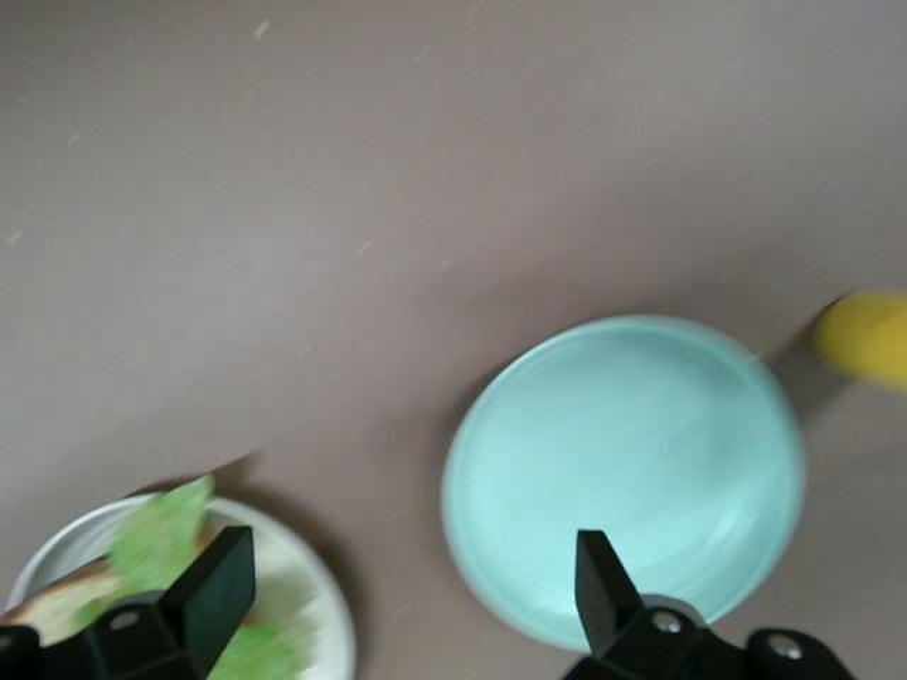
### Figure out whether the mint-green plate at column 624, row 468 lies left or right of the hand. Tell me briefly.
Should be right.

### Would a 390 mm advance of the TCP along its approach vector fall short of the mint-green plate at column 624, row 468? Yes or no?
No.

### How far should the hand move laterally to line up with the green leaf at column 162, row 531, in mm? Tell me briefly.
Looks like 150 mm left.

### Depth reading at the green leaf at column 162, row 531, in mm? Tell me briefly.
Roughly 299 mm.

